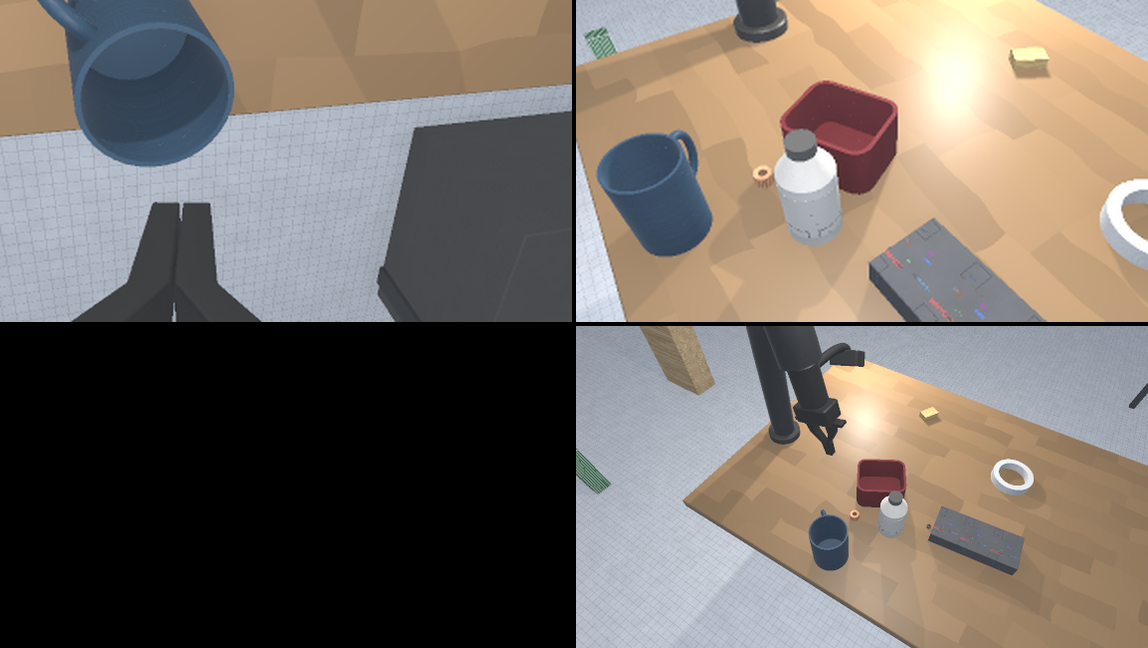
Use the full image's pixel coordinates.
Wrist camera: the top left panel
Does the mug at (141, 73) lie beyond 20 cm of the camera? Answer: Yep.
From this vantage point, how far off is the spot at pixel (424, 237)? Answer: Approx. 163.5 cm.
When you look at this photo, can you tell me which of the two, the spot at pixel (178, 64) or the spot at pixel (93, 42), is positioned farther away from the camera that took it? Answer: The spot at pixel (178, 64).
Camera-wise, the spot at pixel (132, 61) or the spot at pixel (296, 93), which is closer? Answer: The spot at pixel (132, 61).
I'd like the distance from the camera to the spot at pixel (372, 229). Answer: Approx. 177.5 cm.
